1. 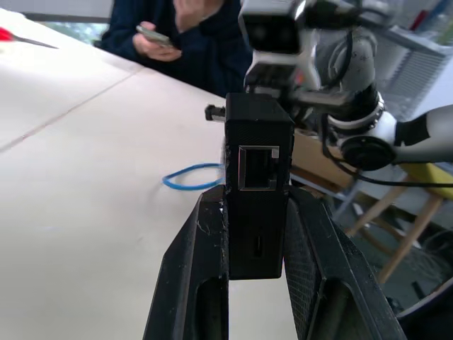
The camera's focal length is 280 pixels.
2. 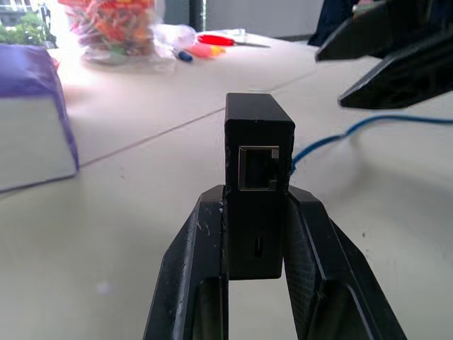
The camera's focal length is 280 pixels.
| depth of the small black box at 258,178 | 8.4 centimetres. |
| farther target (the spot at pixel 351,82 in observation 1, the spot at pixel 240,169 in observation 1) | The spot at pixel 351,82 in observation 1. |
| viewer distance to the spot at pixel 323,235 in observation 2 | 6.6 centimetres. |
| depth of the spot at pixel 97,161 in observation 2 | 21.4 centimetres. |
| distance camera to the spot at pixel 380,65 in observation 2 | 12.3 centimetres. |
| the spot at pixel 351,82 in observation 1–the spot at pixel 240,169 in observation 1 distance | 28.5 centimetres. |
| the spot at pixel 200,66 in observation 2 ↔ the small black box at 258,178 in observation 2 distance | 41.1 centimetres. |
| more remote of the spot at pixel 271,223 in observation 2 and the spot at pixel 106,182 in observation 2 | The spot at pixel 106,182 in observation 2. |
